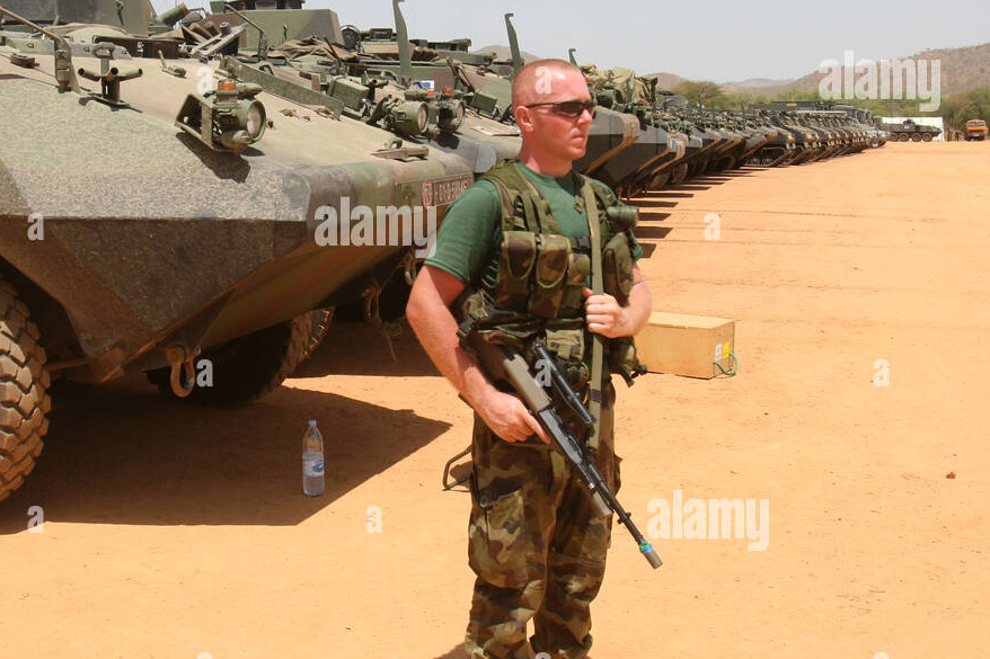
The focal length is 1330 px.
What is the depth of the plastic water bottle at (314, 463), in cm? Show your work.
Opposite edges: (313, 419), (313, 497)
Physical span ≈ 35.4 cm
Apparent span = 497 − 419 = 78 px
Depth = focal length × physical span ÷ apparent span = 1330 × 35.4 ÷ 78 = 603.6 cm
